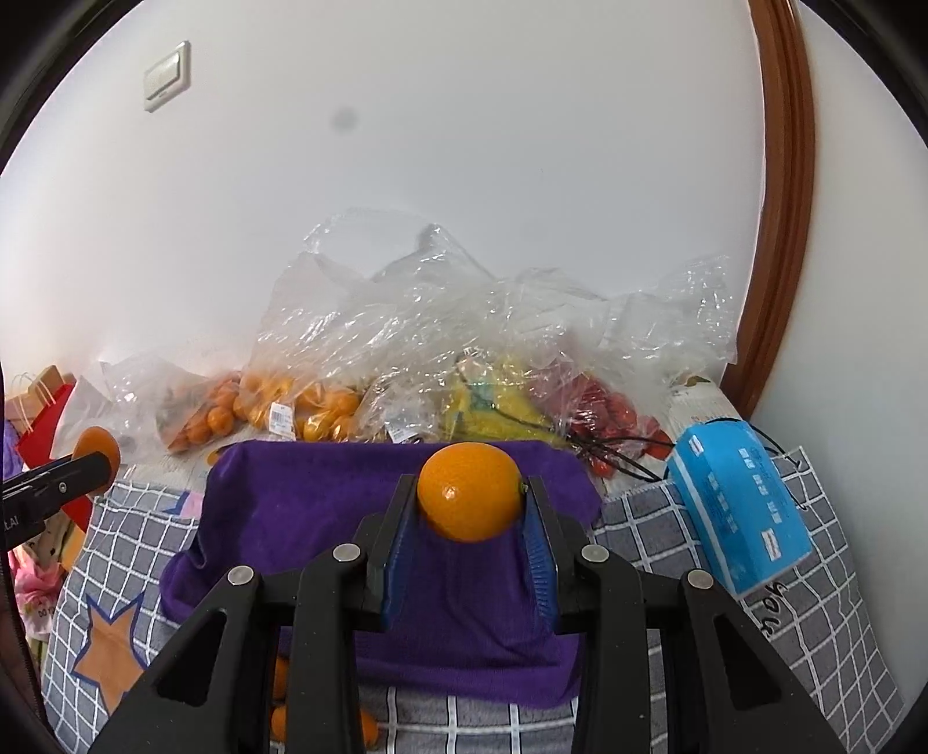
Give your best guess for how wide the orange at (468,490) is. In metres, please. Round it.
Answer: 0.03 m
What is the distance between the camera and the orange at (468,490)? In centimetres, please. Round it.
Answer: 10 cm
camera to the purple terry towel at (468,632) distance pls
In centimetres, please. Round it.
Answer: 22 cm
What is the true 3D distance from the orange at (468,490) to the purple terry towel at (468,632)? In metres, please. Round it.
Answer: 0.18 m
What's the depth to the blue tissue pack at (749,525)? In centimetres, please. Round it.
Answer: 20 cm
